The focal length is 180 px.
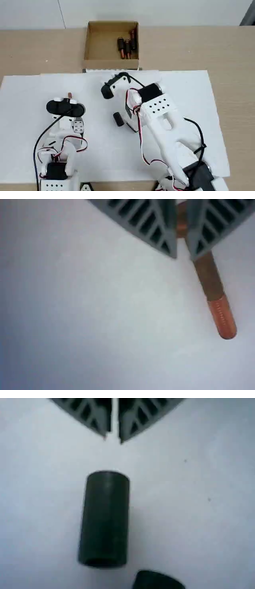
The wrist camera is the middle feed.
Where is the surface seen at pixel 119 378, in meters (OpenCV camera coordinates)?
(-0.003, 0.074, 0.157)

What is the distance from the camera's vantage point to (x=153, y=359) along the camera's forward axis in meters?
0.16

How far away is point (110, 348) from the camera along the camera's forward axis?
0.553 ft

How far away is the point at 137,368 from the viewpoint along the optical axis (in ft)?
0.53

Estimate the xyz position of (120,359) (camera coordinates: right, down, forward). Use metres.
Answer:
(-0.003, 0.061, 0.164)

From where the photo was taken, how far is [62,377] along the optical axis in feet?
0.52

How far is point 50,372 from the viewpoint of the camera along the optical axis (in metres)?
0.16

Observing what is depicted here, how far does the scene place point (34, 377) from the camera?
0.16m

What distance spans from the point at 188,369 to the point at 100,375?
7.7cm

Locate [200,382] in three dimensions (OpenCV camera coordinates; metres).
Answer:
(0.065, 0.076, 0.153)

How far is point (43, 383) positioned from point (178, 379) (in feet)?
0.38

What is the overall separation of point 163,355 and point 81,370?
74 mm

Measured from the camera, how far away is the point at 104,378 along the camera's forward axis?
0.516ft

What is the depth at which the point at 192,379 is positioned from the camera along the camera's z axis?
0.15m

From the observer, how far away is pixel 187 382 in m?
0.15
